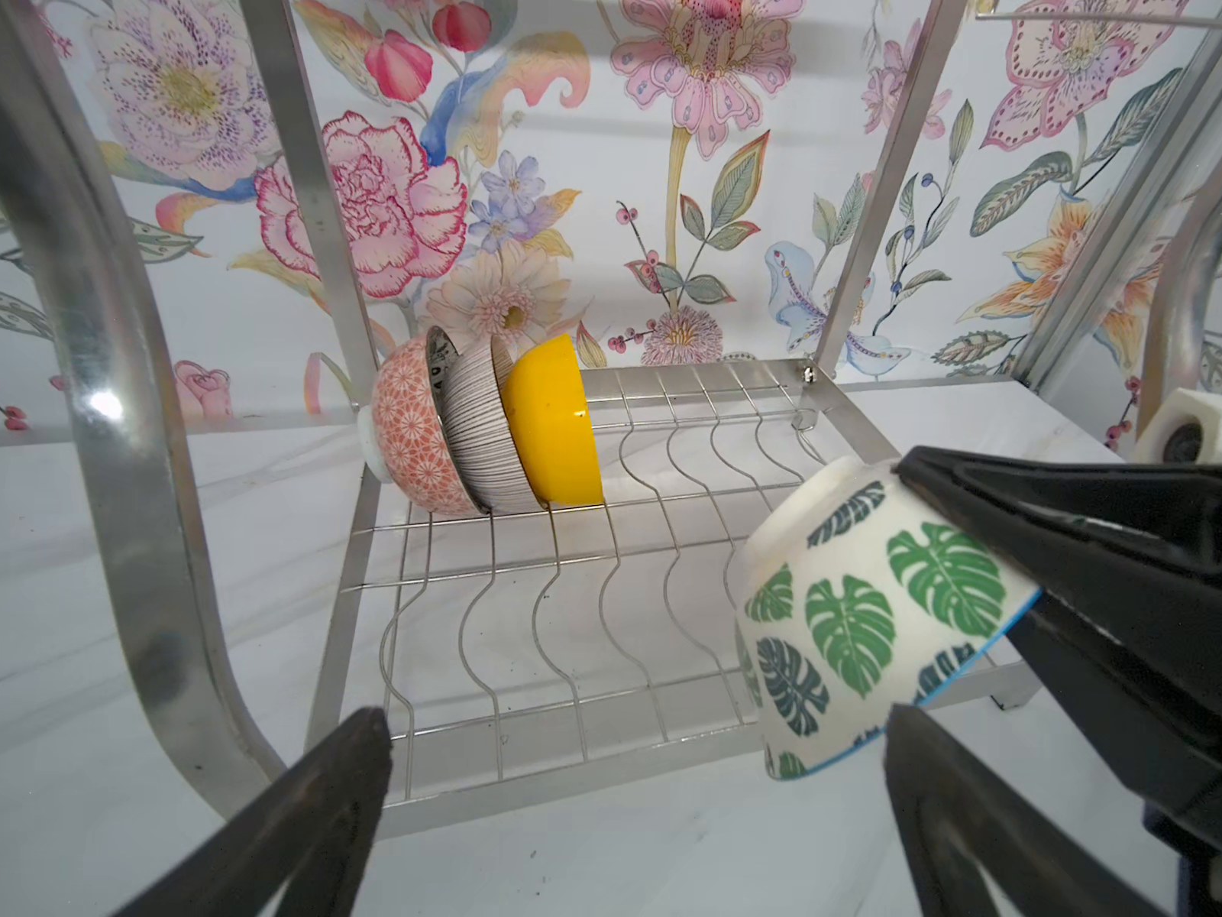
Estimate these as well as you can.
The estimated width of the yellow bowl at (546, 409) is 0.046m.
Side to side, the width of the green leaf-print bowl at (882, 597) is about 0.068m.
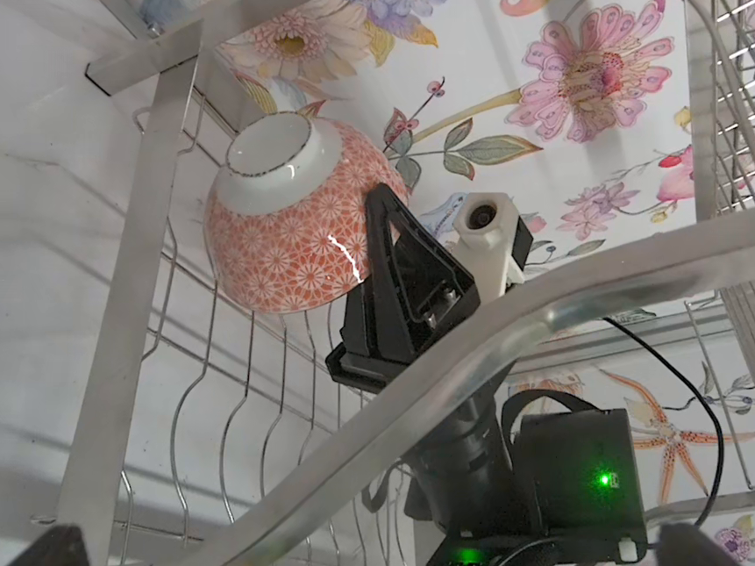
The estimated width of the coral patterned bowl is 0.081m.
